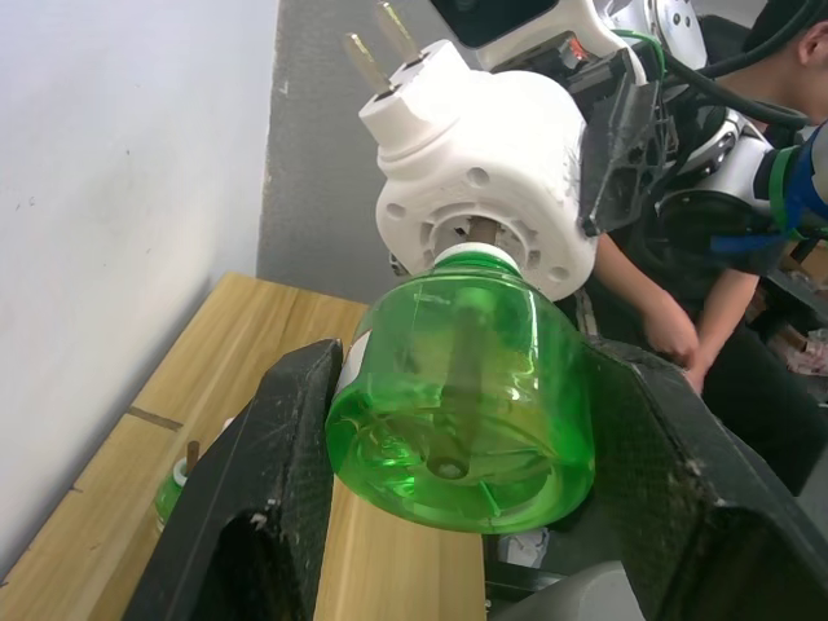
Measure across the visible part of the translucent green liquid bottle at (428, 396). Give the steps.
Actual size ≈ 4.2 cm
Edges: (331, 408), (584, 379)
Size in pixels = √((584 - 331)² + (408 - 379)²) = 255 px
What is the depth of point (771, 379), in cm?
103.1
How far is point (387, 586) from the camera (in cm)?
34.4
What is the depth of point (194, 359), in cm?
46.2
